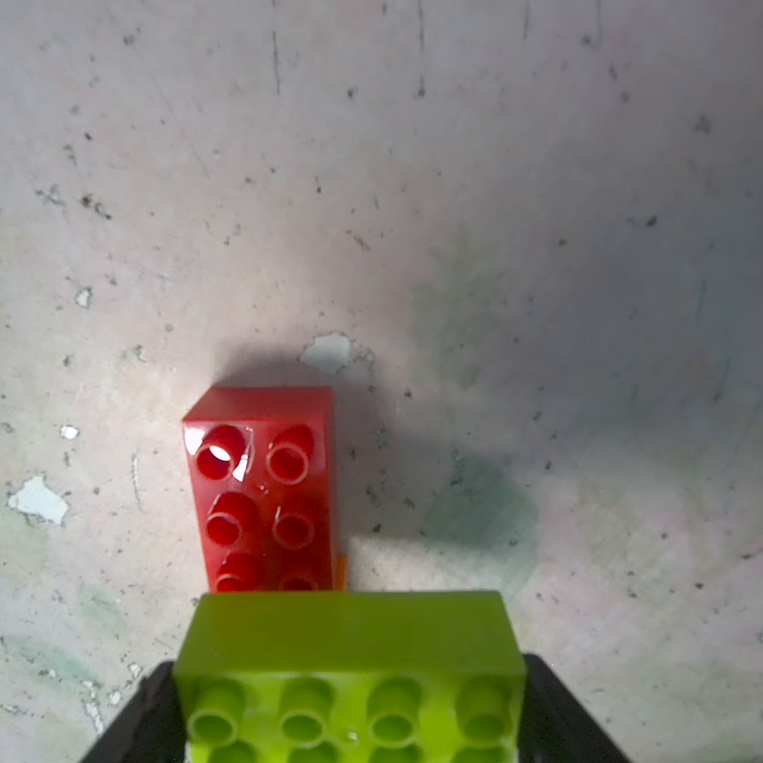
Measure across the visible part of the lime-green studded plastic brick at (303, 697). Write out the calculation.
Actual span ≈ 5.7 cm
Edge pixels: (180, 697), (521, 697)
Apparent span = 521 − 180 = 341 px
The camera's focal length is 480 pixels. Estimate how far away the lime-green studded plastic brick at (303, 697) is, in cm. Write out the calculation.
Distance = focal length × actual span ÷ apparent span = 480 × 5.7 ÷ 341 = 8.0 cm
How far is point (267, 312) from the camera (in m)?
0.12
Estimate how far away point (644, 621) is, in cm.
13.9
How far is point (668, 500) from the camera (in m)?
0.13
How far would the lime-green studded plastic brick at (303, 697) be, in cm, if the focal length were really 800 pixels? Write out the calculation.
Distance = focal length × actual span ÷ apparent span = 800 × 5.7 ÷ 341 = 13.4 cm
